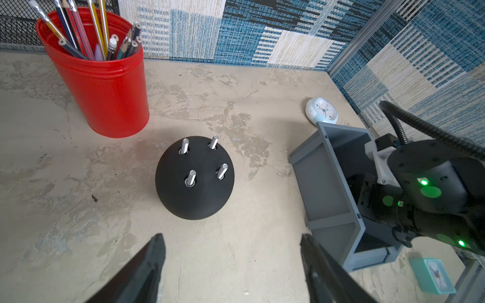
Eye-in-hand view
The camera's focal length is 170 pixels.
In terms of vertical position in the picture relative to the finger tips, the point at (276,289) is further down.
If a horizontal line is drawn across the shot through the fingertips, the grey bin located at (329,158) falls above it.
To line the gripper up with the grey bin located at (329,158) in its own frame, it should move 18 cm right and 7 cm down.
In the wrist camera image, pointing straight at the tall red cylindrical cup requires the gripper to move up.
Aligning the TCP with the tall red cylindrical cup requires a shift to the left.
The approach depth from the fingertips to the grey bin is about 21 cm.
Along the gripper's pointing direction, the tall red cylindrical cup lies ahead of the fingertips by 17 cm.
